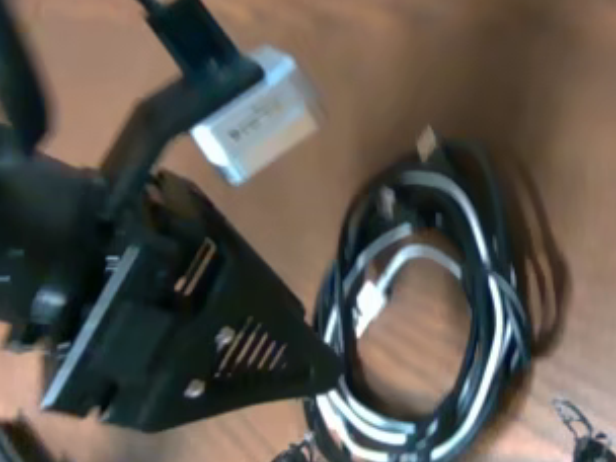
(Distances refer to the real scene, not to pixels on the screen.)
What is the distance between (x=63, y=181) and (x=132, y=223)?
0.03m

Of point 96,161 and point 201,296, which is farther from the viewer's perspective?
point 96,161

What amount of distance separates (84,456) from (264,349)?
1.201 ft

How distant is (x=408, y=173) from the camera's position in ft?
1.05

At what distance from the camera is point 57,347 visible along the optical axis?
218 mm

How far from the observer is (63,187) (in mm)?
221

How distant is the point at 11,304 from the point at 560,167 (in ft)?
0.71

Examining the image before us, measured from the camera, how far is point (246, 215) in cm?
45.2

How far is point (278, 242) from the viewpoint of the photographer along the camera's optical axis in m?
0.42

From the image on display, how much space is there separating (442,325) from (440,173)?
7.2 centimetres

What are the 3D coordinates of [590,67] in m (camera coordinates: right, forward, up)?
(0.126, 0.280, 0.074)

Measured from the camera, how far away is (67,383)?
206 millimetres

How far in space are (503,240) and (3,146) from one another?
18.0 centimetres

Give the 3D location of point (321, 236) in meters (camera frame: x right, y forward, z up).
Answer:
(0.009, 0.391, -0.003)

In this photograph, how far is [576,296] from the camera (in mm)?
258

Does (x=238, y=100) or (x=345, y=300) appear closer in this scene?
(x=238, y=100)

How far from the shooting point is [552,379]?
0.846ft

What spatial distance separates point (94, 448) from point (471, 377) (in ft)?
1.20

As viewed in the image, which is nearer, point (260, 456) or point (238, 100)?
point (238, 100)

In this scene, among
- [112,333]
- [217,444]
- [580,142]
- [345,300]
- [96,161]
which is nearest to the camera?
[112,333]

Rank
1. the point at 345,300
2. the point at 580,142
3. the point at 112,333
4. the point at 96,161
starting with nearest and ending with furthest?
1. the point at 112,333
2. the point at 580,142
3. the point at 345,300
4. the point at 96,161

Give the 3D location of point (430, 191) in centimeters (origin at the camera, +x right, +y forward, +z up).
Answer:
(5.8, 30.4, 1.9)

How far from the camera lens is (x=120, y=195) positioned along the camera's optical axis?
0.22m
